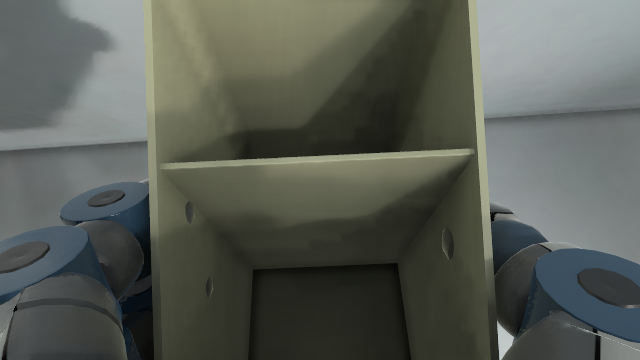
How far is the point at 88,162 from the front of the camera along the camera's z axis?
1022mm

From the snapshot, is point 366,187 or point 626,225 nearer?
point 366,187

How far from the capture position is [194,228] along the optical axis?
105 millimetres

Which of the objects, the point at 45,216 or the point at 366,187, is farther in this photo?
the point at 45,216

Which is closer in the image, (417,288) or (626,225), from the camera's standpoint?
(417,288)

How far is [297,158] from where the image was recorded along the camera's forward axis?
0.277 feet

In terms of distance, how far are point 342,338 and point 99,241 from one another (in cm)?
12.7

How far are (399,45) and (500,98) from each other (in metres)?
0.87

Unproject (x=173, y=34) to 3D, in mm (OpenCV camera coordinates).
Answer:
(-42, -42, 96)

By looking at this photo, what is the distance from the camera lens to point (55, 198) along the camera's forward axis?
100.8 centimetres

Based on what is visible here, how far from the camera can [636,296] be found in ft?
0.21

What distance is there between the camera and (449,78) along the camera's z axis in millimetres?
97

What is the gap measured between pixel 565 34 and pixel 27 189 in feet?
4.60

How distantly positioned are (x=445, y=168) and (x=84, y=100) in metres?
0.83

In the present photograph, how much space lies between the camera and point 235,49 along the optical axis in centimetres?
11.2

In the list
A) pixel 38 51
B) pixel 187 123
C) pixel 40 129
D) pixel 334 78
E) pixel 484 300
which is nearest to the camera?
pixel 484 300

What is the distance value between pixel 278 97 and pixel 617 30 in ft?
2.33

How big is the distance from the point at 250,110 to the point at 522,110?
1036mm

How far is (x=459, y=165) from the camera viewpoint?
0.09m

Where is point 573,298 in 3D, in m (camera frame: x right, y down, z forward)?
(0.050, 0.023, 0.066)

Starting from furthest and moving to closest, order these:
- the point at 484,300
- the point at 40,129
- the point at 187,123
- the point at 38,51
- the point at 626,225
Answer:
the point at 626,225 > the point at 40,129 > the point at 38,51 > the point at 187,123 > the point at 484,300

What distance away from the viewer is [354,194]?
0.10 m

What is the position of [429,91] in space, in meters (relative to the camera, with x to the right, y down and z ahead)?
(0.038, -0.031, 0.116)
